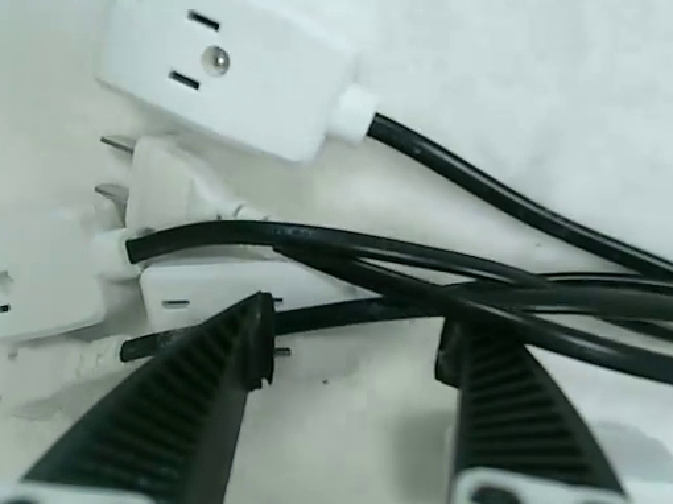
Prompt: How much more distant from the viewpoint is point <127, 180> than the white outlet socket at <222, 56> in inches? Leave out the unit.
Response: 1.2

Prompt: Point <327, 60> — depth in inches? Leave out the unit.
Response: 4.4

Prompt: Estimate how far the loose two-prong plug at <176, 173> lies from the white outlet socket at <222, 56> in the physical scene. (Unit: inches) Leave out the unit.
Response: 1.2

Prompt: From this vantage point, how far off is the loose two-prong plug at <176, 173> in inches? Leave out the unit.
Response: 5.2

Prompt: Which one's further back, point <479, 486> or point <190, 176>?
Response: point <190, 176>

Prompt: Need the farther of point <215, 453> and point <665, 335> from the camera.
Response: point <665, 335>

